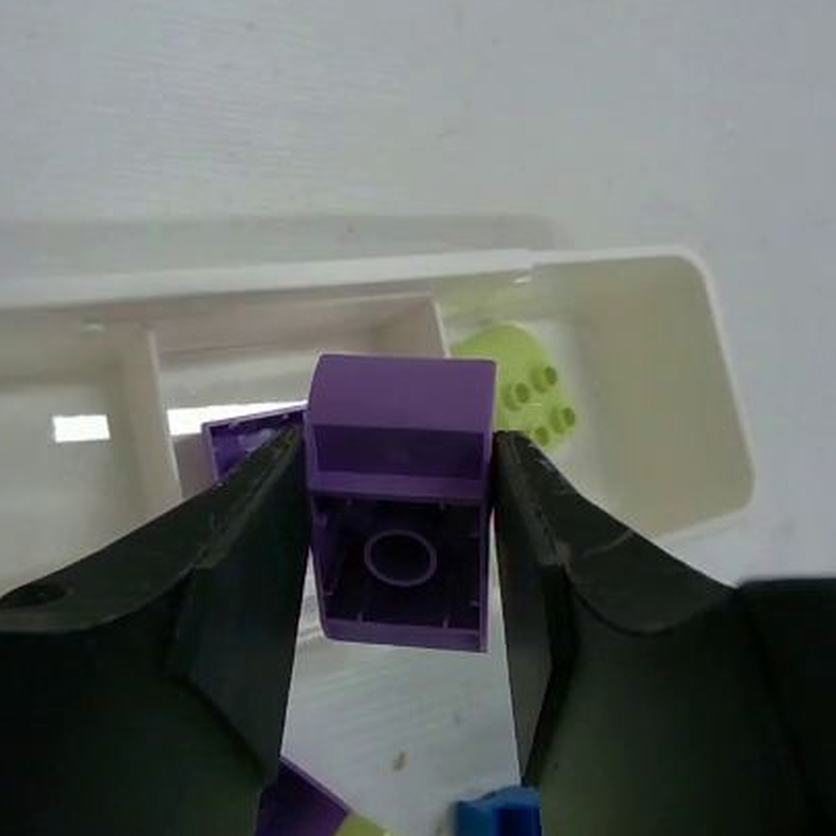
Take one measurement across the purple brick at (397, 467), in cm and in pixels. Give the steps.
True size ≈ 5.4 cm
Edges: (391, 645), (401, 356)
Size in pixels = √((401 − 391)² + (645 − 356)²) = 289 px
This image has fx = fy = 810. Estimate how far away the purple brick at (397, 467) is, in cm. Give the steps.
Depth = focal length × true size / size in pixels = 810 × 5.4 / 289 = 15.1 cm
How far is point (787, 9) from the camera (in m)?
0.48
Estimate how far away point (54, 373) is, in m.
0.22
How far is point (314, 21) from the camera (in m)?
0.30
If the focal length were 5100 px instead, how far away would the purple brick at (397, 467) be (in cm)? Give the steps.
Depth = focal length × true size / size in pixels = 5100 × 5.4 / 289 = 95.3 cm
